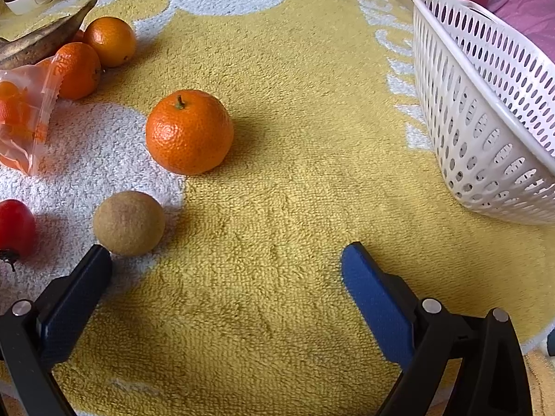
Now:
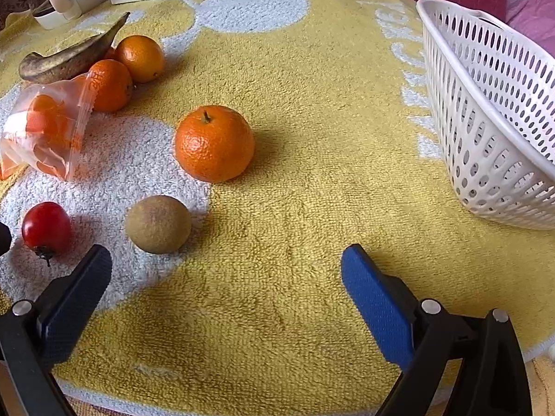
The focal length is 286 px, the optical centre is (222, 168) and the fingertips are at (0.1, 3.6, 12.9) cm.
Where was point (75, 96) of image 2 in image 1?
[39, 82]
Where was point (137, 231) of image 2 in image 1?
[106, 232]
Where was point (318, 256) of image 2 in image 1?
[306, 256]
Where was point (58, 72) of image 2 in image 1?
[22, 57]
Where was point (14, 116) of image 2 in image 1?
out of view
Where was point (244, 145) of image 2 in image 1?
[222, 133]
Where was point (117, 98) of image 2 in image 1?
[84, 83]
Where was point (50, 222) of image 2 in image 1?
[14, 222]
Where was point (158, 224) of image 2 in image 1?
[128, 224]
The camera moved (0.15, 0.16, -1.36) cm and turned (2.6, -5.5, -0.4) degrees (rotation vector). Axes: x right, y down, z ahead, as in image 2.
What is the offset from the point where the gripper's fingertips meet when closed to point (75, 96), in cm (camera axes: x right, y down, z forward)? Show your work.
Match in image 1: (39, 82)
Lens distortion: too large to triangulate
Depth ~ 15.6 cm
Right of the camera ~ -9.1 cm
Down from the camera ~ -4.4 cm
From the fingertips = (right, down, depth) - fingertips = (-9.1, -4.4, 15.6) - (0.1, 3.6, 12.9) = (-9.2, -8.0, 2.7) cm
Would the fingertips close on that exact spot? no
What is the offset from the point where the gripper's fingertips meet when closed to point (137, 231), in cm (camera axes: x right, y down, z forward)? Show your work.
Match in image 1: (106, 232)
Lens distortion: small
Without the rotation = (106, 232) rotated by (-2.6, 5.5, 0.4) degrees = (135, 243)
Disparity in y = 243 - 231 = 12 px
Pixels from centre = 243 - 168 = 75 px
Depth = (focal length * move down - pixels from centre * move ahead) / disparity = (286 * 0.16 - 75 * (-1.36)) / 12 = (45.76 - (-102)) / 12 = 147.76 / 12 = 12.3 cm
Right of the camera ~ -3.8 cm
Down from the camera ~ 2.9 cm
From the fingertips = (right, down, depth) - fingertips = (-3.8, 2.9, 12.3) - (0.1, 3.6, 12.9) = (-3.9, -0.7, -0.6) cm
Would the fingertips close on that exact spot? maybe
